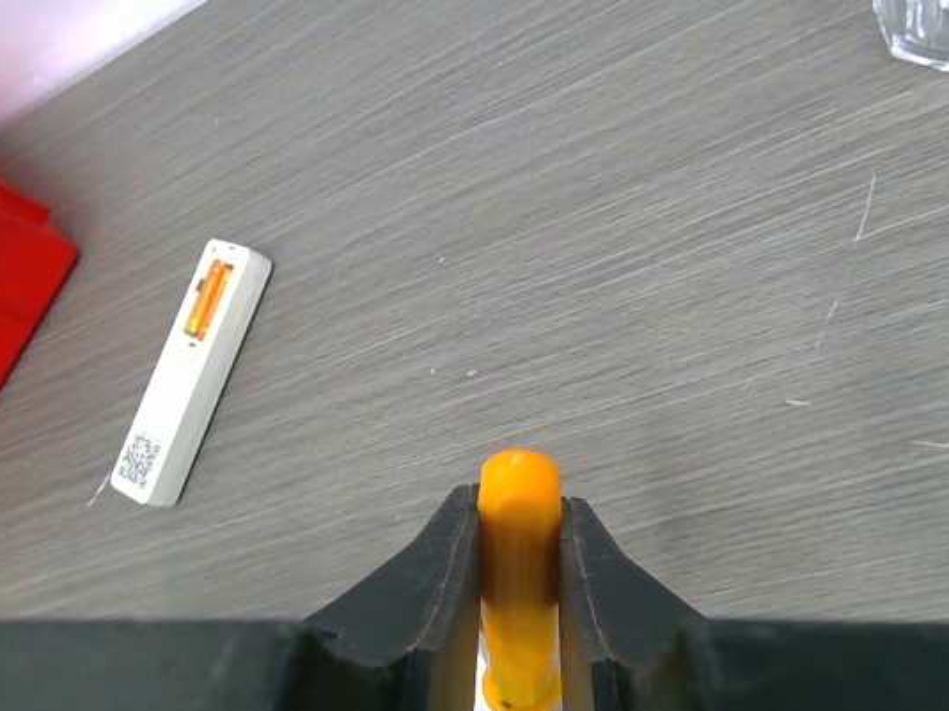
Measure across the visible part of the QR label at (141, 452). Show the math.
Physical size ≈ 2.6 cm
Endpoints: (129, 481), (148, 437)
Size in the image = √((148 - 129)² + (481 - 437)²) = 48 px
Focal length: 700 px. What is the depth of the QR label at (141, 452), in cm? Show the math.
Distance from the camera = focal length × physical size / size in the image = 700 × 2.6 / 48 = 37.9 cm
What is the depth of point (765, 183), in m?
0.287
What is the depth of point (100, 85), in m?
0.501
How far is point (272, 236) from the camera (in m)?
0.397
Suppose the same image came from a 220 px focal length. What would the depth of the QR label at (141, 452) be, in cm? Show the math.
Distance from the camera = focal length × physical size / size in the image = 220 × 2.6 / 48 = 11.9 cm
